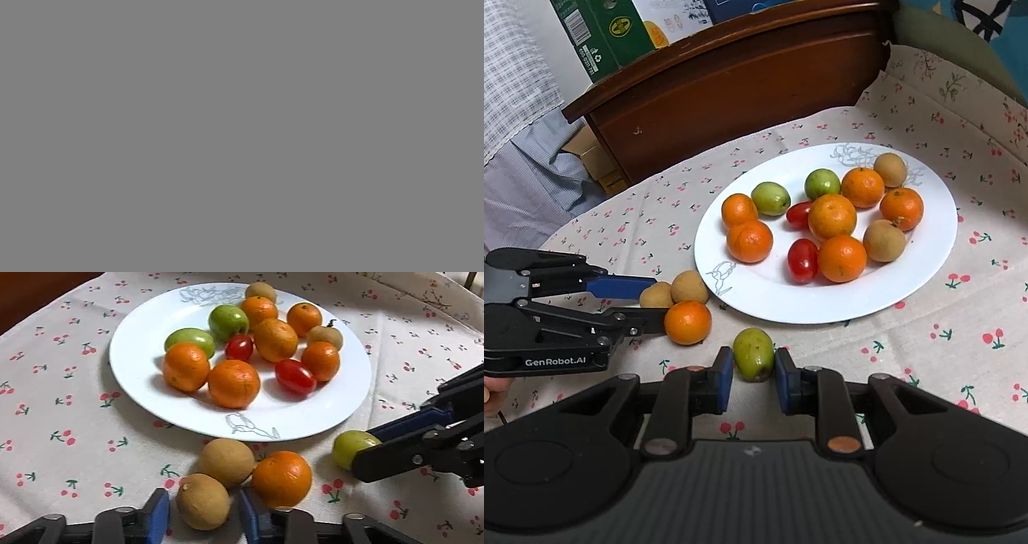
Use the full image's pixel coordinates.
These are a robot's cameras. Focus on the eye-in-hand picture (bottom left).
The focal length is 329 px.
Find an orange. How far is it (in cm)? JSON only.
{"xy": [282, 478], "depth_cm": 15.3}
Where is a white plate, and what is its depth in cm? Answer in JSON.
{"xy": [141, 342], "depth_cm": 25.0}
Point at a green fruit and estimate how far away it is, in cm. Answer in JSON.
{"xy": [348, 446], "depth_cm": 17.2}
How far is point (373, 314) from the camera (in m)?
0.31
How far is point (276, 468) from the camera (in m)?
0.16
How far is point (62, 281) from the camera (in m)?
0.33
